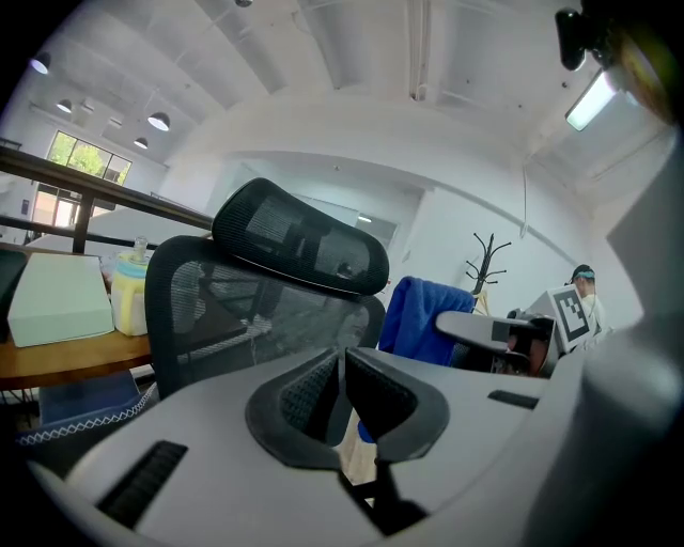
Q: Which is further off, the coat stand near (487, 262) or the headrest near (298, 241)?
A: the coat stand
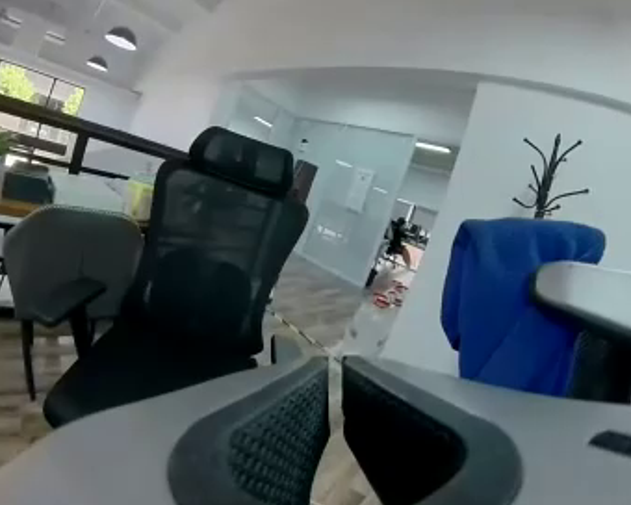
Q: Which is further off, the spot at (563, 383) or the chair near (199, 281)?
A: the chair near (199, 281)
